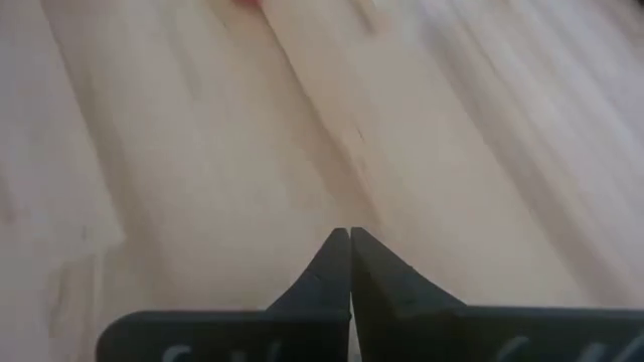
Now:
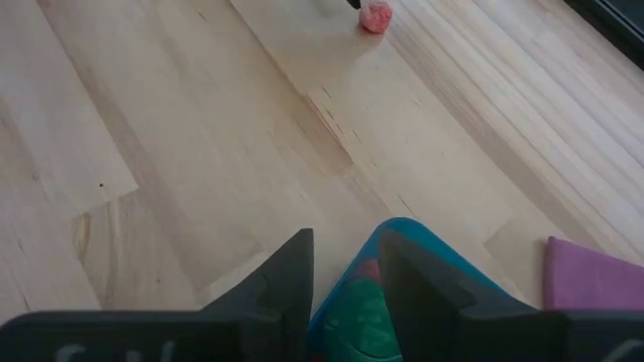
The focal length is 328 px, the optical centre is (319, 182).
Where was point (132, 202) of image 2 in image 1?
[116, 257]
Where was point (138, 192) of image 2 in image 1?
[124, 245]
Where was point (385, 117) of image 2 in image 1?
[426, 167]
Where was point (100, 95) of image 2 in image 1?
[94, 117]
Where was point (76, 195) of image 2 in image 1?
[53, 244]
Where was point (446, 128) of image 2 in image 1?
[498, 187]
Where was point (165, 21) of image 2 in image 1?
[179, 27]
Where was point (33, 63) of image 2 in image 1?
[23, 73]
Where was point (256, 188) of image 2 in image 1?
[261, 250]
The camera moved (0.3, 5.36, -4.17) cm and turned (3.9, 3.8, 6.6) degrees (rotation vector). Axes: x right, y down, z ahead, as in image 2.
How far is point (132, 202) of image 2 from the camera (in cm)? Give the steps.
Match in image 1: (116, 257)
Lens distortion: small
With the camera's turn undone = (116, 257) rotated by (-3.9, -3.8, -6.6) degrees = (92, 311)
Shift in y = 311 - 202 = 109 px
Pixels from centre = 311 - 182 = 129 px
Depth = (focal length × move down - pixels from centre × move ahead) / shift = (328 × 5.36 - 129 × (-4.17)) / 109 = (1758.08 - (-537.93)) / 109 = 2296.01 / 109 = 21.1 cm
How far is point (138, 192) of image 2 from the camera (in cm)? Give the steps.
Match in image 1: (124, 245)
Lens distortion: small
With the camera's turn undone = (124, 245) rotated by (-3.9, -3.8, -6.6) degrees = (100, 297)
Shift in y = 297 - 192 = 105 px
Pixels from centre = 297 - 182 = 115 px
Depth = (focal length × move down - pixels from centre × move ahead) / shift = (328 × 5.36 - 115 × (-4.17)) / 105 = (1758.08 - (-479.55)) / 105 = 2237.63 / 105 = 21.3 cm
